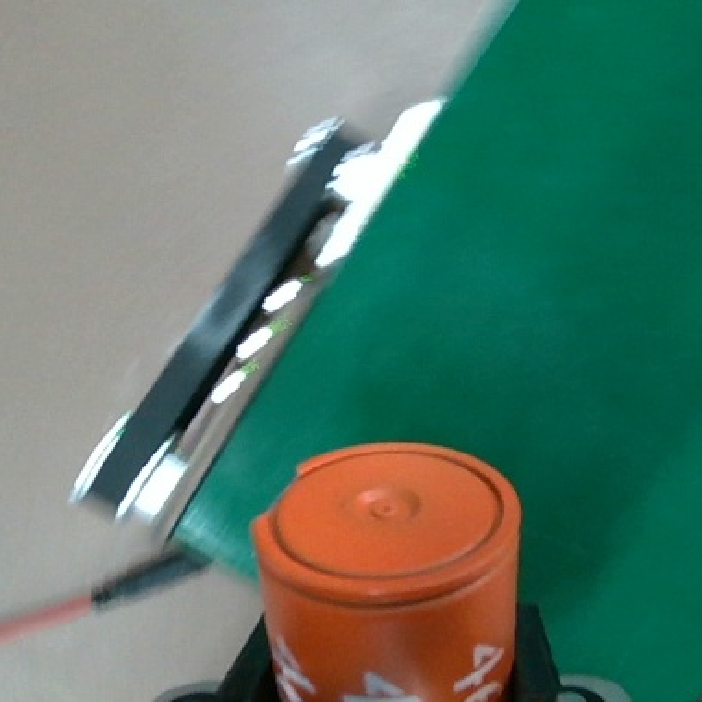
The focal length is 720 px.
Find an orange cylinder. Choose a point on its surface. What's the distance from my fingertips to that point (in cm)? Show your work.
Where the fingertips would meet: at (402, 644), depth ≈ 16.4 cm
Orange cylinder: at (390, 542), depth ≈ 10.8 cm
Forward = object depth - fingertip depth = 10.8 - 16.4 = -5.6 cm
Right of the fingertips ≈ 0.2 cm
Down from the fingertips ≈ -3.7 cm
Distance = sqrt(forward^2 + right^2 + down^2) = sqrt((-5.6)^2 + 0.2^2 + (-3.7)^2) = 6.7 cm
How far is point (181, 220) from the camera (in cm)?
24.1
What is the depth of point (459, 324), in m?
0.182
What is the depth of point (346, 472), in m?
0.125
